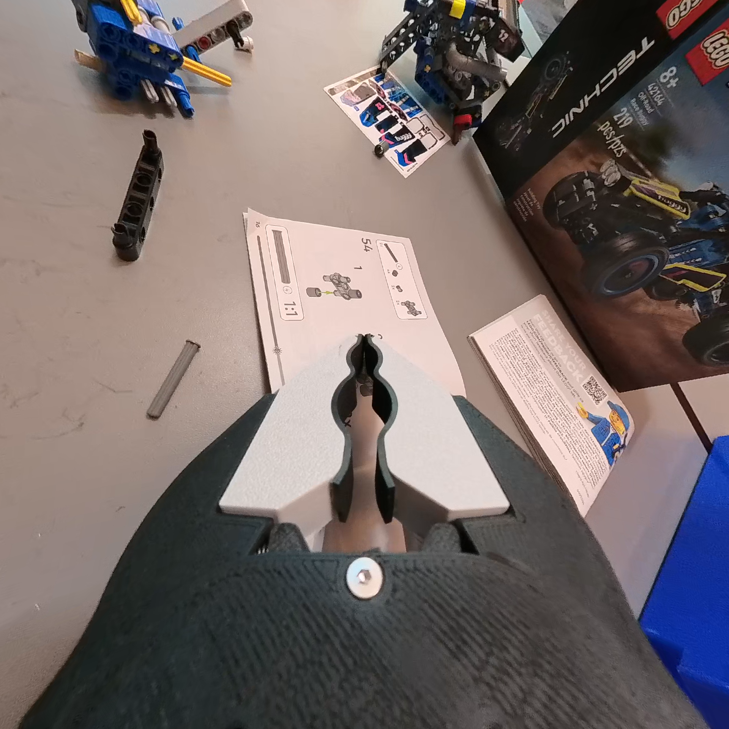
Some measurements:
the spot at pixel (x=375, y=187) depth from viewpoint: 20.3 cm
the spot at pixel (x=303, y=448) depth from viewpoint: 7.7 cm
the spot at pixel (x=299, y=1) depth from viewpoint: 22.0 cm
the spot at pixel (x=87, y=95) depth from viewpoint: 13.6 cm
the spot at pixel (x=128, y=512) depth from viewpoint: 10.4 cm
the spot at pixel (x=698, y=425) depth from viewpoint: 31.7 cm
